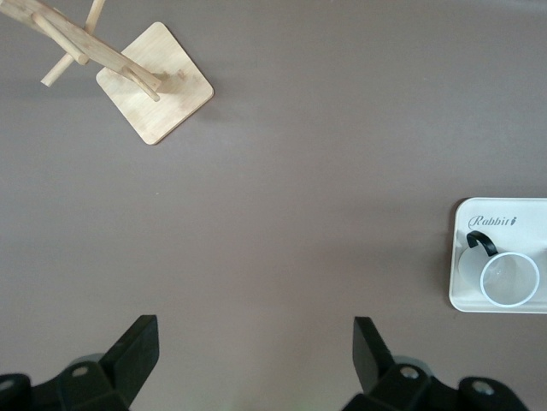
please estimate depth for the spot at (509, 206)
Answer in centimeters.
61.1

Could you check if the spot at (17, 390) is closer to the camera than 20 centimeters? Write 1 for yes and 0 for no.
1

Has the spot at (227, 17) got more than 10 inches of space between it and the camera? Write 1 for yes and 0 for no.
1

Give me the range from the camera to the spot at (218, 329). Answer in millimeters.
670

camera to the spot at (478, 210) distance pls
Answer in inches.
24.2

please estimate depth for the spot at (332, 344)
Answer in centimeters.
66.3

